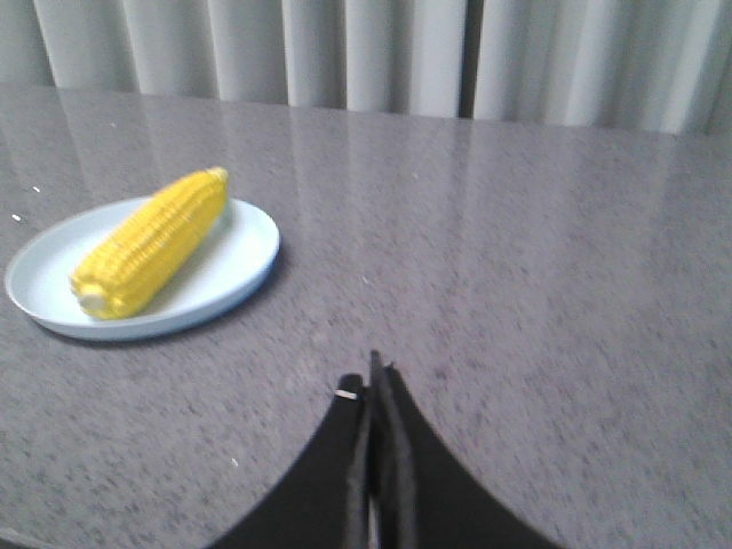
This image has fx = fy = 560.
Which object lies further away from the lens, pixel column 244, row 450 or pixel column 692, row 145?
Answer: Pixel column 692, row 145.
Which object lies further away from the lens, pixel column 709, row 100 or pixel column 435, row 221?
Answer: Pixel column 709, row 100.
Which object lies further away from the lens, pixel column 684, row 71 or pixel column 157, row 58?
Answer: Pixel column 157, row 58.
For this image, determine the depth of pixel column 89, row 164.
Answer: 61.1 cm.
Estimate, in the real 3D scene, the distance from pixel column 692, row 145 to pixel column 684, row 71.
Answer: 9.2 cm.
